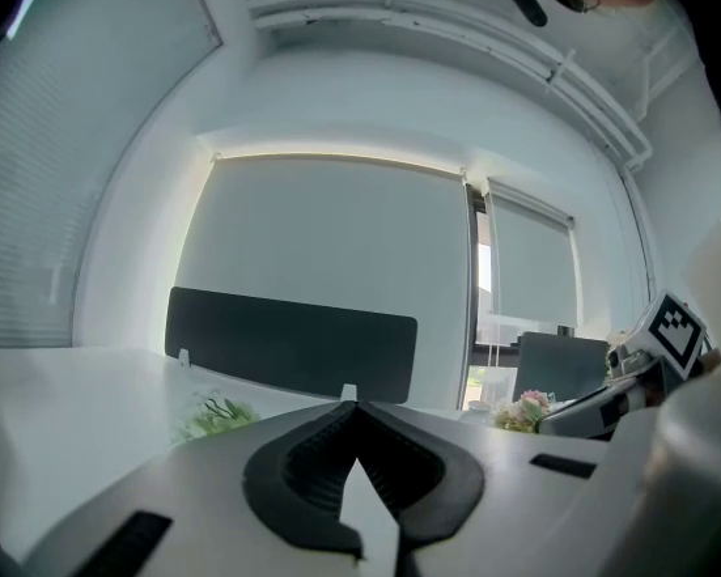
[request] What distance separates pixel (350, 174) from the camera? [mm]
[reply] 802 mm
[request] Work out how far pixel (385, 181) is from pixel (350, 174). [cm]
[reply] 15.3 cm
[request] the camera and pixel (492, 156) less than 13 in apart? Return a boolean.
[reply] false
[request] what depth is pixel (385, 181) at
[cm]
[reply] 80.1 cm
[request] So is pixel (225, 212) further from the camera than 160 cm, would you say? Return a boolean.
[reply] false
